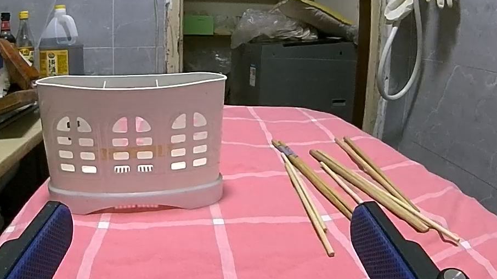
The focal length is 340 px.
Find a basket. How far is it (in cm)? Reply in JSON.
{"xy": [131, 145], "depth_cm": 29.9}
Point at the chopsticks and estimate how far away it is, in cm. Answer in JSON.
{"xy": [348, 184], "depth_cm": 37.1}
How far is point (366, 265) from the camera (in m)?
0.094
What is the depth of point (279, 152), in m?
0.477
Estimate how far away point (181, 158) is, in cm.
31.8
